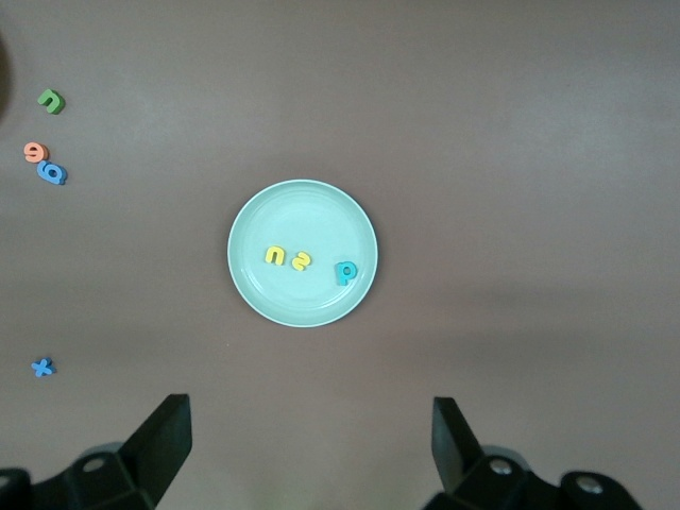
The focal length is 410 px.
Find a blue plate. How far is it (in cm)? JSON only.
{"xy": [303, 244], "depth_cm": 56.3}
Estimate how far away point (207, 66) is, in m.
0.527
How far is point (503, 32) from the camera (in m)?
0.520
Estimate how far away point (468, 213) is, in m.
0.561
